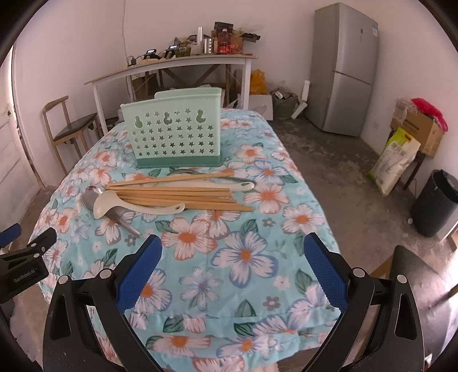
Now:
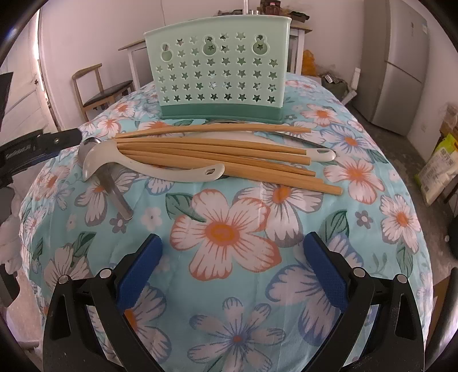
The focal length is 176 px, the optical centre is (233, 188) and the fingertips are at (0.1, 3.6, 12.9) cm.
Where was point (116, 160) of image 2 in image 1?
[119, 204]
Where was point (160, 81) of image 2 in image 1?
[135, 142]
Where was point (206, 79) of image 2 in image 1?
[167, 141]
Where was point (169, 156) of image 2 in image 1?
[152, 200]
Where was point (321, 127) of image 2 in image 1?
[248, 164]
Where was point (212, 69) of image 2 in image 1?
[171, 134]
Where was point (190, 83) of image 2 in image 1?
[156, 144]
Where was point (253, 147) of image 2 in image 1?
[199, 190]
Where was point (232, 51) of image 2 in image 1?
[182, 121]
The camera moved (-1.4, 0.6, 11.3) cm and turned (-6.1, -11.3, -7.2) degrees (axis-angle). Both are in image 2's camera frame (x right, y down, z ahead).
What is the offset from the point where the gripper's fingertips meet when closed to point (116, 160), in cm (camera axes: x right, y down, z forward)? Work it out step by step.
Match in image 1: (119, 204)
Lens distortion: too large to triangulate
Depth: about 14.4 cm
Right of the camera: about -11.5 cm
Down from the camera: about -2.7 cm
From the fingertips = (right, down, depth) - fingertips = (-11.5, -2.7, 14.4) - (0.1, 3.6, 12.9) = (-11.6, -6.3, 1.5) cm
If I closed now, would that point be between the fingertips? no
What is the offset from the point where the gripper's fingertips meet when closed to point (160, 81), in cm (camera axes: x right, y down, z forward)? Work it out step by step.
Match in image 1: (135, 142)
Lens distortion: too large to triangulate
Depth: about 19.1 cm
Right of the camera: about -9.8 cm
Down from the camera: about -14.4 cm
From the fingertips = (right, down, depth) - fingertips = (-9.8, -14.4, 19.1) - (0.1, 3.6, 12.9) = (-9.9, -18.0, 6.2) cm
If I closed now, would that point be between the fingertips? no
